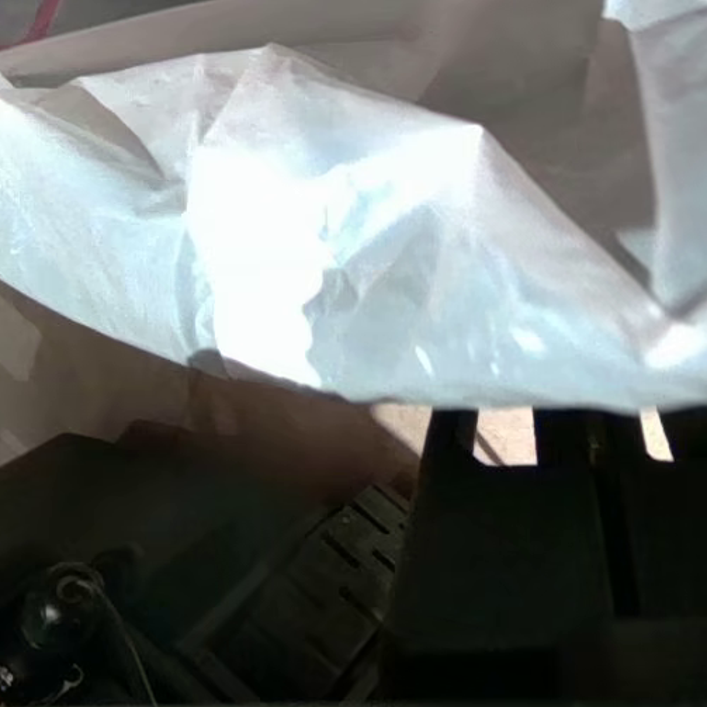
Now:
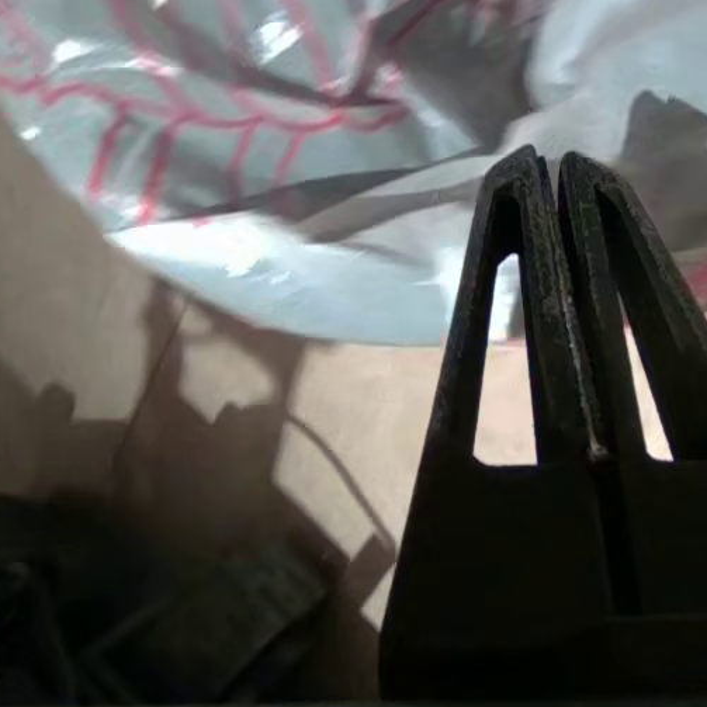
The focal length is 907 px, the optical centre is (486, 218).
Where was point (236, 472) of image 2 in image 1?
[331, 406]
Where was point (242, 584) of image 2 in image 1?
[352, 547]
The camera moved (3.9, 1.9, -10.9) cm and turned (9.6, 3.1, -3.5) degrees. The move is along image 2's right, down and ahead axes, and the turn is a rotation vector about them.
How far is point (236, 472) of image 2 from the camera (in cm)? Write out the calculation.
Match in image 1: (331, 406)
Lens distortion: small
Corrected for the turn = (331, 406) rotated by (-9.6, -3.1, 3.5) degrees = (254, 563)
Shift in y = 563 - 472 = 91 px
Pixels from centre = 563 - 218 = 345 px
Depth = (focal length * move down - pixels from centre * move ahead) / shift = (907 * 1.9 - 345 * (-10.9)) / 91 = (1723.3 - (-3760.5)) / 91 = 5483.8 / 91 = 60.3 cm
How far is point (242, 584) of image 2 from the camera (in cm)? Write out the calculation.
Match in image 1: (352, 547)
Lens distortion: small
Corrected for the turn = (352, 547) rotated by (-9.6, -3.1, 3.5) degrees = (262, 725)
Shift in y = 725 - 584 = 141 px
Pixels from centre = 725 - 218 = 507 px
Depth = (focal length * move down - pixels from centre * move ahead) / shift = (907 * 1.9 - 507 * (-10.9)) / 141 = (1723.3 - (-5526.3)) / 141 = 7249.6 / 141 = 51.4 cm
